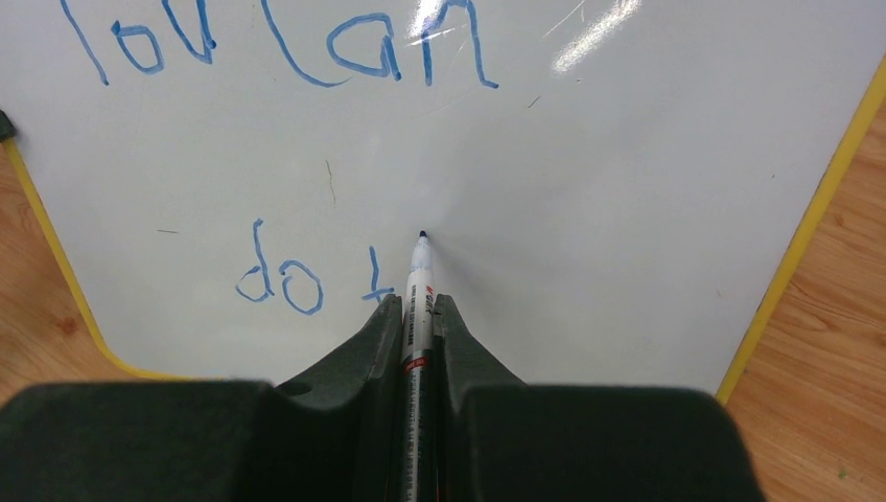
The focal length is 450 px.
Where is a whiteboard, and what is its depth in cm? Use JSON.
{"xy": [598, 138], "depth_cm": 16.3}
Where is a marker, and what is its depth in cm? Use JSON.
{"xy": [416, 459], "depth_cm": 8.6}
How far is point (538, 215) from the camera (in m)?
0.182
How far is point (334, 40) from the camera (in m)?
0.161
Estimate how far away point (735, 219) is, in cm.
17.0
